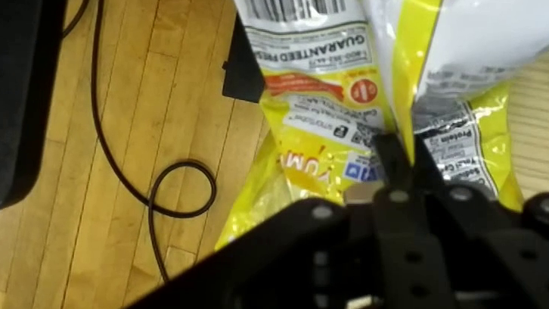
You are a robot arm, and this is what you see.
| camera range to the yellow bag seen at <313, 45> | 15.2 cm. |
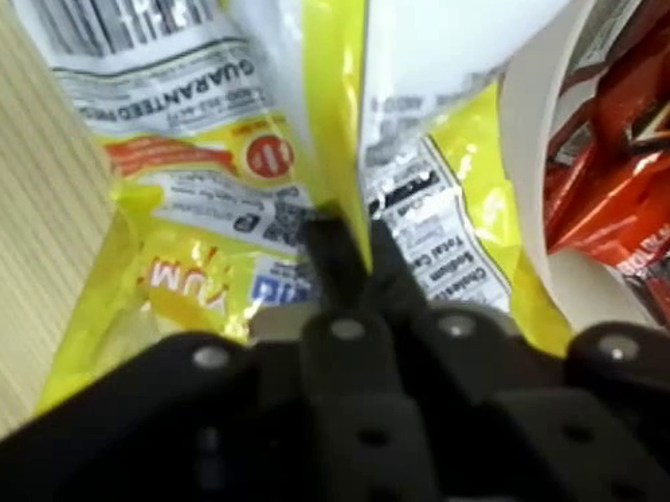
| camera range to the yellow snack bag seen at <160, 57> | 15.4 cm. |
